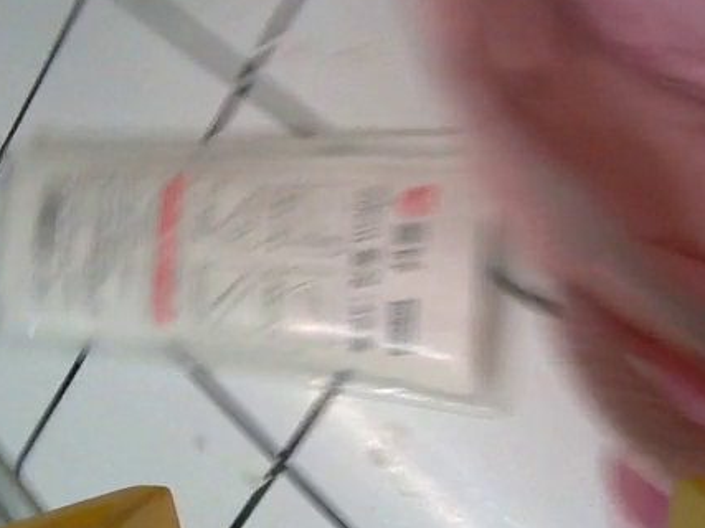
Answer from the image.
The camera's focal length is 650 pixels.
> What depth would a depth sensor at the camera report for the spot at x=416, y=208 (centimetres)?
21.1
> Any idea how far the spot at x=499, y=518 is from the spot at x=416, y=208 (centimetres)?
10.0
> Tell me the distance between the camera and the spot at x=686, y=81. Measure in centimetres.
17.4
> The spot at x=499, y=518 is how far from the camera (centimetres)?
19.3
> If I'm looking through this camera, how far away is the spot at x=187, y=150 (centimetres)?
26.0
